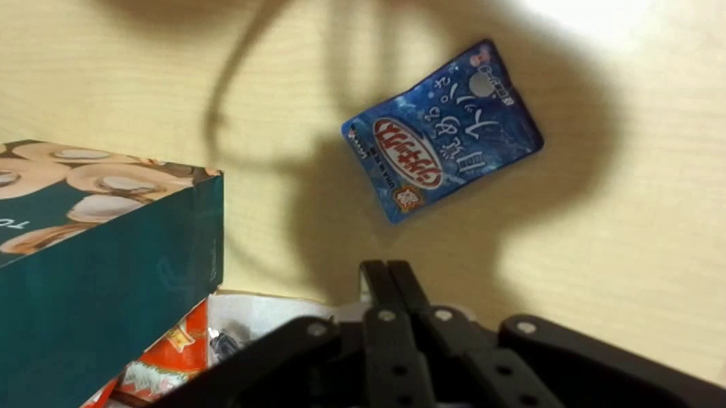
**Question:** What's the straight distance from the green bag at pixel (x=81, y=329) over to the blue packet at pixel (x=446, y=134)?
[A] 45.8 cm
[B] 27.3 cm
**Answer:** [B]

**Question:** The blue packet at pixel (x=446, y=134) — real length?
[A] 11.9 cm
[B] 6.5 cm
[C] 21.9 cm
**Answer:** [A]

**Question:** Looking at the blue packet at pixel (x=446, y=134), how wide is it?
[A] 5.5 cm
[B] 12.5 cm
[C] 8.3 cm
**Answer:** [C]

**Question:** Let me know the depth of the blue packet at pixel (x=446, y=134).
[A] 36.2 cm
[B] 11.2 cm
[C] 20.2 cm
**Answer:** [A]

